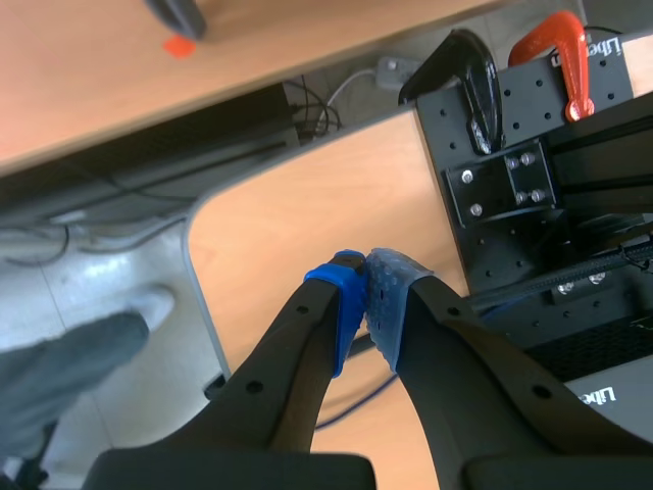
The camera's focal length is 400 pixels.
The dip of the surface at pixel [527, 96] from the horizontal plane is 4°.
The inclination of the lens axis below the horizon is 90°.
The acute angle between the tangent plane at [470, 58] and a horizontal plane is 77°.
